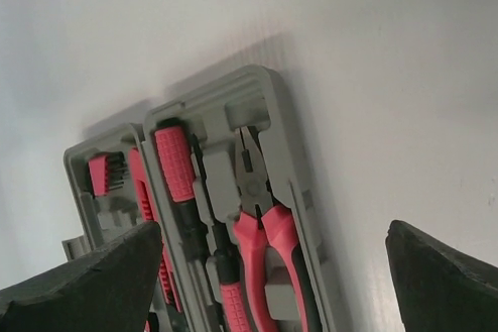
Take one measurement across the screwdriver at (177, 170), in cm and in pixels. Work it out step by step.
Physical size ≈ 10.6 cm
Edges: (167, 120), (197, 260)
Size in the image = √((197 - 167)² + (260 - 120)²) = 143 px
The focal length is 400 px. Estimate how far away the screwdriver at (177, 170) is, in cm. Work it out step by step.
Depth = focal length · physical size / size in the image = 400 · 10.6 / 143 = 29.7 cm
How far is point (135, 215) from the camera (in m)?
0.34
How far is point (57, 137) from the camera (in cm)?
41.1
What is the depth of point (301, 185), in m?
0.23
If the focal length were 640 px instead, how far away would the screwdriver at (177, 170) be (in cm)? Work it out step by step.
Depth = focal length · physical size / size in the image = 640 · 10.6 / 143 = 47.4 cm
